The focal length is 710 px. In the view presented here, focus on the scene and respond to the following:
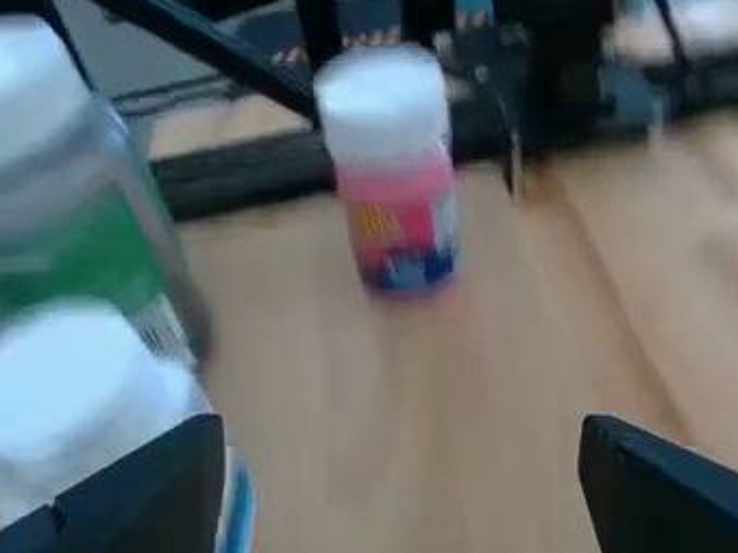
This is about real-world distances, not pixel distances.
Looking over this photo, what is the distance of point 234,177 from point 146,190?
36.1cm

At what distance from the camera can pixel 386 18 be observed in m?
0.823

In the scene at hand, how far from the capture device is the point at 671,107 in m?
0.554

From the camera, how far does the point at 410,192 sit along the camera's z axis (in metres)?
0.225

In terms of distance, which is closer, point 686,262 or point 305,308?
point 305,308

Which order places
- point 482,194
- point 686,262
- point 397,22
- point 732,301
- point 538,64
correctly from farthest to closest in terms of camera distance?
point 397,22
point 538,64
point 686,262
point 732,301
point 482,194

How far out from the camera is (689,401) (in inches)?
14.67

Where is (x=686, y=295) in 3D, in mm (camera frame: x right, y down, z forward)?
(190, 12, 427)

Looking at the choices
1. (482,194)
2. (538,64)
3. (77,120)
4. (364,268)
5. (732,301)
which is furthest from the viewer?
(538,64)

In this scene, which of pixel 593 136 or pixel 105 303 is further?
pixel 593 136

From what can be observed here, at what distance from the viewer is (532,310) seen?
0.785ft

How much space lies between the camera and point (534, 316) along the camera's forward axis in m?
0.237

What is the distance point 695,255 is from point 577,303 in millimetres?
84

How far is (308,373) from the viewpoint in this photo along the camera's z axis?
235 mm

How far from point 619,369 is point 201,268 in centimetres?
24.1

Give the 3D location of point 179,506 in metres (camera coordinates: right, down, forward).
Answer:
(-0.023, 0.027, 0.082)

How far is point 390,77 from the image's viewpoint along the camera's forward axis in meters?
0.213

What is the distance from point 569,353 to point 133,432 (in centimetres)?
13.8

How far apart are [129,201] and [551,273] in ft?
1.041

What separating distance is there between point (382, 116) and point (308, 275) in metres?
0.085

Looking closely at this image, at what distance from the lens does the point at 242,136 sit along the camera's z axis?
62.0 centimetres

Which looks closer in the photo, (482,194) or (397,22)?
(482,194)

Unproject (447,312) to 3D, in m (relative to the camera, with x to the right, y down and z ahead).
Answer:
(0.027, 0.013, 0.245)
